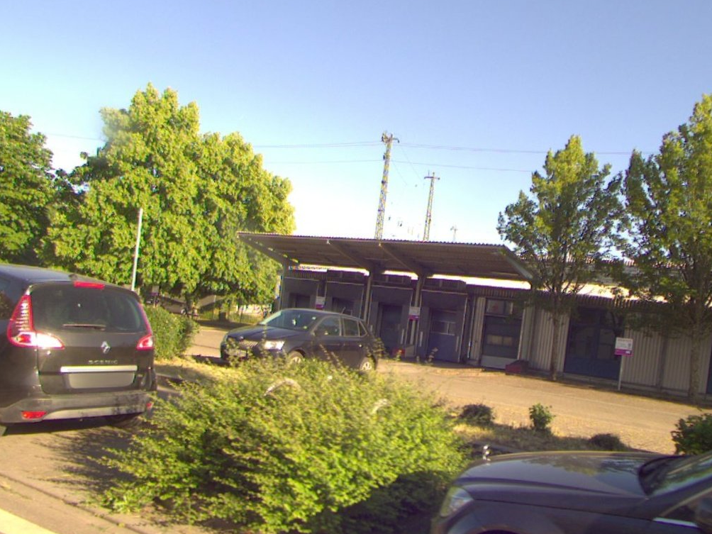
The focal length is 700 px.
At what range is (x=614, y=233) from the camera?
2533cm

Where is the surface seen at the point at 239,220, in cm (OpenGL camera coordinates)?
(-738, 276, -4608)

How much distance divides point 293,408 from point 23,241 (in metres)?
48.0

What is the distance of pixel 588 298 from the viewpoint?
30.2 meters

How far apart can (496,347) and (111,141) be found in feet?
86.6

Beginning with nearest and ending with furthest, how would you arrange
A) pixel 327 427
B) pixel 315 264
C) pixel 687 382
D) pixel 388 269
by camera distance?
pixel 327 427 → pixel 687 382 → pixel 388 269 → pixel 315 264

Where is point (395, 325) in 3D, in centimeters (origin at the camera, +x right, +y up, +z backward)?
(210, -293, -3642)

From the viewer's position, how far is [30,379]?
651cm

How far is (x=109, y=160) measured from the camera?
43.0 meters

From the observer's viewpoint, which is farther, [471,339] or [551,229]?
[471,339]

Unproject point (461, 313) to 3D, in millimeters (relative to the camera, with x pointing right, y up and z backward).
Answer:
(5087, -2136, -33254)

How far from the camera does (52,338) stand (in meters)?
6.69

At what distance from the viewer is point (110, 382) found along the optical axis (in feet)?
23.5

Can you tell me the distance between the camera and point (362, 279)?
3685 cm

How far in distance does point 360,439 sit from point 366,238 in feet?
91.8

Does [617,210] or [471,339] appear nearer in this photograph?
[617,210]

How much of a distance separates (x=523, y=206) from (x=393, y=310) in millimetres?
11637

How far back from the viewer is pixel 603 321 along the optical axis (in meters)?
29.7

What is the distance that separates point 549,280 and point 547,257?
4.33 meters

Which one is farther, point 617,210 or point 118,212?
point 118,212

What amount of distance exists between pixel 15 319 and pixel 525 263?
71.6 feet

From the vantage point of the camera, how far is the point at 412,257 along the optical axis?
33.3 m

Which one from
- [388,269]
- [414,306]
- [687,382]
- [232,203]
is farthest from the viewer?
[232,203]
